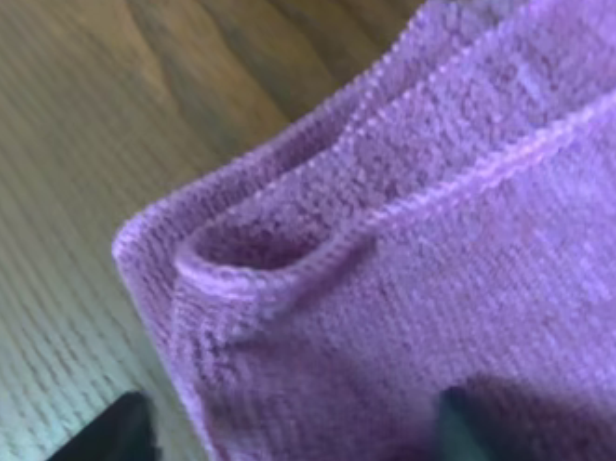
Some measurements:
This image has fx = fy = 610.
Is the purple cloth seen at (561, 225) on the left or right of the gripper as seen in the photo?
right
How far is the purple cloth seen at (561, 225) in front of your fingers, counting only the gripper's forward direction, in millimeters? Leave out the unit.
25
